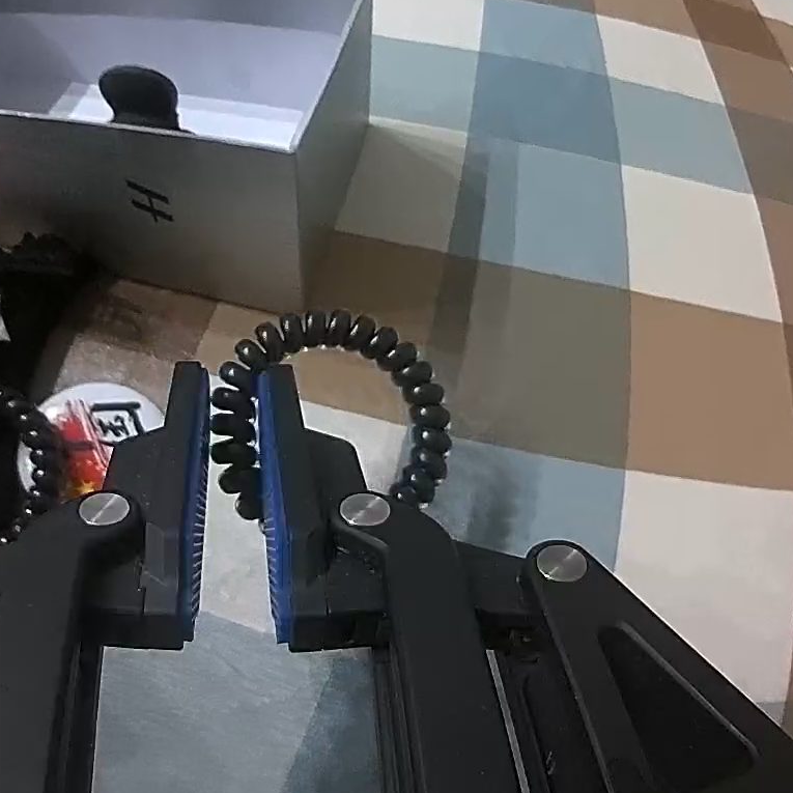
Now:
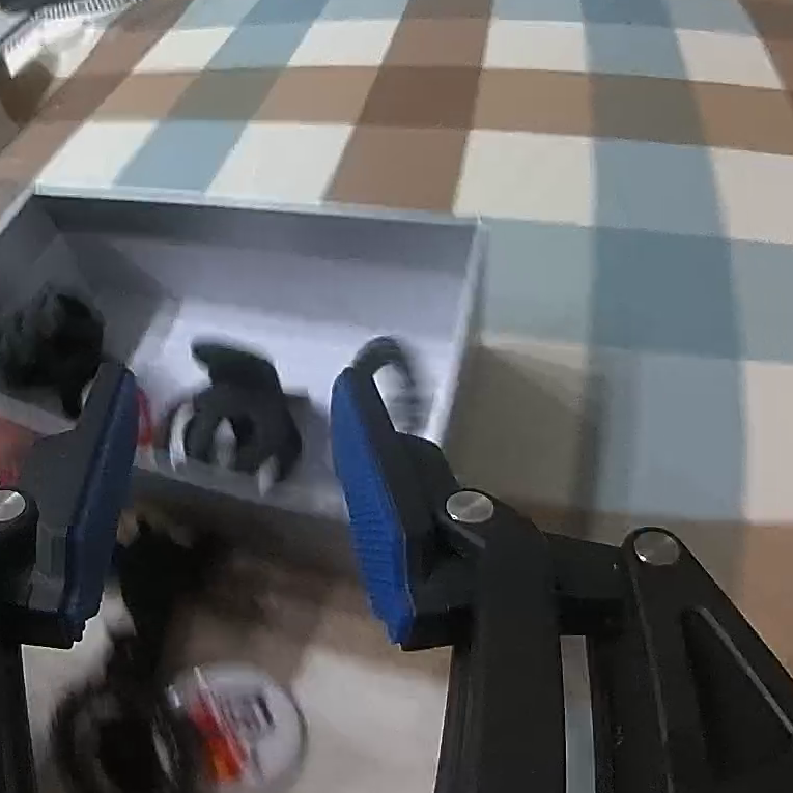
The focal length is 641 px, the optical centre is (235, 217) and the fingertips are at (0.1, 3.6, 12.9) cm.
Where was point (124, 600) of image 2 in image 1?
[1, 311]
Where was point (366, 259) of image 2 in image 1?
[260, 22]
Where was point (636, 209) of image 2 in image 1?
[521, 45]
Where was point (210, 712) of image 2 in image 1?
[79, 425]
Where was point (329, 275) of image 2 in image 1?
[225, 37]
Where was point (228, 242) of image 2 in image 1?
[136, 11]
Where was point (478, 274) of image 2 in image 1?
[356, 16]
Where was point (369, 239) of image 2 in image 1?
out of view
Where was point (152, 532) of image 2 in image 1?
[35, 242]
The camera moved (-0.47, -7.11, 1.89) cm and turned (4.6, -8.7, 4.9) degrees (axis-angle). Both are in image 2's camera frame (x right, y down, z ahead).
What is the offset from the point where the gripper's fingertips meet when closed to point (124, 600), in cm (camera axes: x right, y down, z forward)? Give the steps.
Same point in image 1: (1, 311)
Lens distortion: too large to triangulate
Depth ~ 17.6 cm
Right of the camera ~ -3.5 cm
Down from the camera ~ 12.2 cm
From the fingertips = (right, down, depth) - fingertips = (-3.5, 12.2, 17.6) - (0.1, 3.6, 12.9) = (-3.6, 8.6, 4.7) cm
Is that point where the fingertips would close? no
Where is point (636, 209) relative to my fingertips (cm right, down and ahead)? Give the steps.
Same point in image 1: (521, 45)
Lens distortion: too large to triangulate
Depth ~ 24.3 cm
Right of the camera ~ 17.8 cm
Down from the camera ~ -0.3 cm
From the fingertips = (right, down, depth) - fingertips = (17.8, -0.3, 24.3) - (0.1, 3.6, 12.9) = (17.7, -3.9, 11.4) cm
Is that point where the fingertips would close? no
